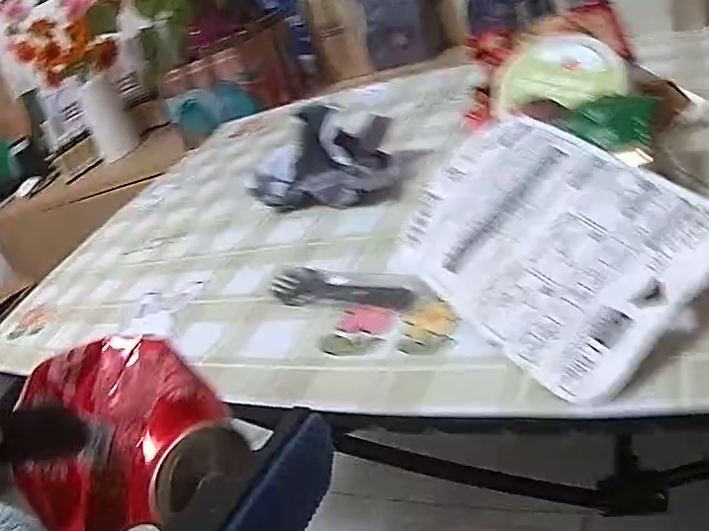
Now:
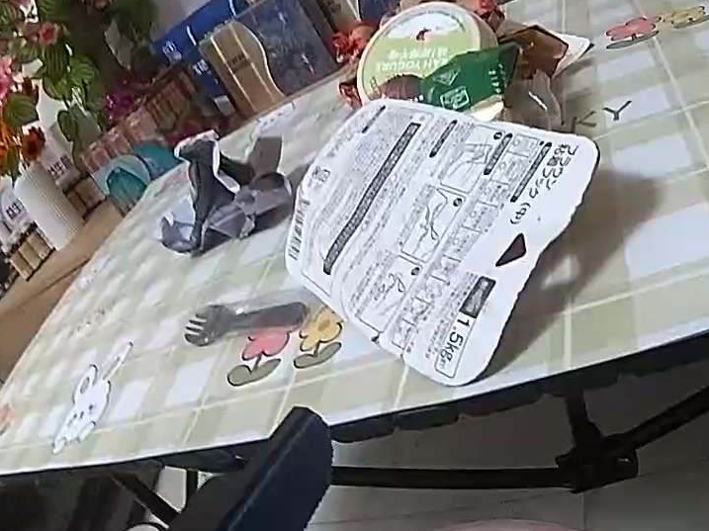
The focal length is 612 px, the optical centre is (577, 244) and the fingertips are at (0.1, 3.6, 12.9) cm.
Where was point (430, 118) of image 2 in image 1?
[578, 151]
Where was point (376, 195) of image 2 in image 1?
[513, 209]
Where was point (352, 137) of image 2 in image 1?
[494, 148]
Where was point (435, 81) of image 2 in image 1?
[583, 115]
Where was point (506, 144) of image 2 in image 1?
[652, 195]
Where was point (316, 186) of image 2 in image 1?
[447, 184]
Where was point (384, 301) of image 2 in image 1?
[511, 311]
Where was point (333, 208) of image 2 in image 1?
[466, 210]
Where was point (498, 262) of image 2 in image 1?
[633, 301]
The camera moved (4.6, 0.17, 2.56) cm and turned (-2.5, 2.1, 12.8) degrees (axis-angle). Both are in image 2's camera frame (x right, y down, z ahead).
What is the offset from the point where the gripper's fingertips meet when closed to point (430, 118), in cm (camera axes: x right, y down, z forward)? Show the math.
Same point in image 1: (578, 151)
Lens distortion: small
Without the rotation = (578, 151) rotated by (2.5, -2.1, -12.8) degrees = (532, 128)
Shift in x = 532 - 430 = 102 px
Pixels from centre = 532 - 577 = -45 px
Depth = (focal length * move right - pixels from centre * move ahead) / shift = (612 * 4.6 - (-45) * 2.56) / 102 = (2815.2 - (-115.2)) / 102 = 2930.4 / 102 = 28.7 cm
Right of the camera ≈ -7.2 cm
Down from the camera ≈ -6.2 cm
Offset = (right, down, depth) - fingertips = (-7.2, -6.2, 28.7) - (0.1, 3.6, 12.9) = (-7.3, -9.8, 15.8) cm
Between the fingers? no
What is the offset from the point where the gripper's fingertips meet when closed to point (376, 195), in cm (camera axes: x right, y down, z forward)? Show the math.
Same point in image 1: (513, 209)
Lens distortion: too large to triangulate
Depth ≈ 27.2 cm
Right of the camera ≈ -9.3 cm
Down from the camera ≈ -2.3 cm
Offset = (right, down, depth) - fingertips = (-9.3, -2.3, 27.2) - (0.1, 3.6, 12.9) = (-9.4, -5.9, 14.3) cm
Between the fingers? no
